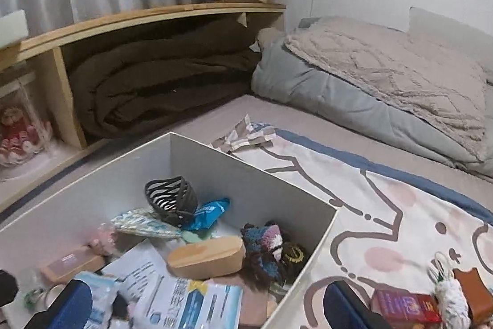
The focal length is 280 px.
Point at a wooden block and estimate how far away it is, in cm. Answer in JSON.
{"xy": [207, 256], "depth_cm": 28.7}
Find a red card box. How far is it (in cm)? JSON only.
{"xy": [407, 307], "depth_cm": 23.8}
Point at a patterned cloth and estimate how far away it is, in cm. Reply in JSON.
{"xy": [407, 209], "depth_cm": 38.8}
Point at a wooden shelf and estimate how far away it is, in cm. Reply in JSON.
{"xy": [51, 35], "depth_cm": 40.0}
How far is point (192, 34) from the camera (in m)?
0.642
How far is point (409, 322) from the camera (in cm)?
22.1
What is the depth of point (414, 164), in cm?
54.1
